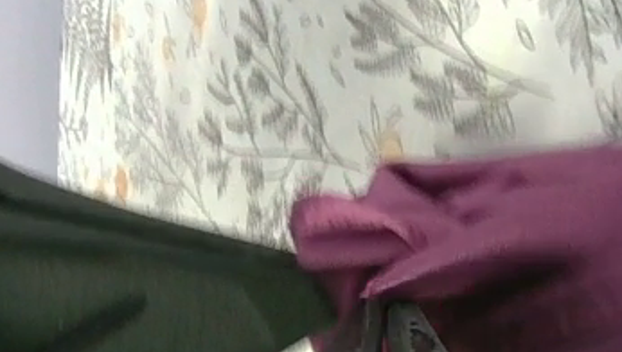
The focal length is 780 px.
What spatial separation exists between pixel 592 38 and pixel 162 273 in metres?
0.089

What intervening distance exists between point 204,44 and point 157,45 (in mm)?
57

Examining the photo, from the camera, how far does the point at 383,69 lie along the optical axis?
0.197 m

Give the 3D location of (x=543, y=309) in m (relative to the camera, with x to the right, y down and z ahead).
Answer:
(0.038, 0.022, 0.123)

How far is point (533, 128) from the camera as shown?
152mm

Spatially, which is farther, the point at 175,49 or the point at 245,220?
the point at 175,49

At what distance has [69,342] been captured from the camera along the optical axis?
14.8cm

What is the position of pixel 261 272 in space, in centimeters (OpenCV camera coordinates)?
(-0.9, 1.8, 14.6)

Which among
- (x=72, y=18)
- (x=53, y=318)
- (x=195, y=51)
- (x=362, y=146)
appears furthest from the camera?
(x=72, y=18)

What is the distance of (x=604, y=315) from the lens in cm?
11.7

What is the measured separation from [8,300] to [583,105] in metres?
0.111

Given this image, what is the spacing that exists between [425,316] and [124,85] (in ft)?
0.988

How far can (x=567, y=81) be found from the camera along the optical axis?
14.3cm

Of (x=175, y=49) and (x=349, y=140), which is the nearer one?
(x=349, y=140)

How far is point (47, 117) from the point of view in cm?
58.1

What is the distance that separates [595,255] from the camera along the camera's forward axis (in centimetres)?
11.8

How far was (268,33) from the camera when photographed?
0.836 feet

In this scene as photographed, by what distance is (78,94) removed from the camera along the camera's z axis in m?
0.499

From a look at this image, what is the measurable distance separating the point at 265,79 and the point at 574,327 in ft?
0.526

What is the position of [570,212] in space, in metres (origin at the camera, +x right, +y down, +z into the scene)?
(0.042, 0.006, 0.121)

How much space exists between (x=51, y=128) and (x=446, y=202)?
1.594ft

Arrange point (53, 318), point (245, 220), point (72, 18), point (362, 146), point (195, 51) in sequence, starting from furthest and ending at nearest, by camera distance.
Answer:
point (72, 18) → point (195, 51) → point (245, 220) → point (362, 146) → point (53, 318)
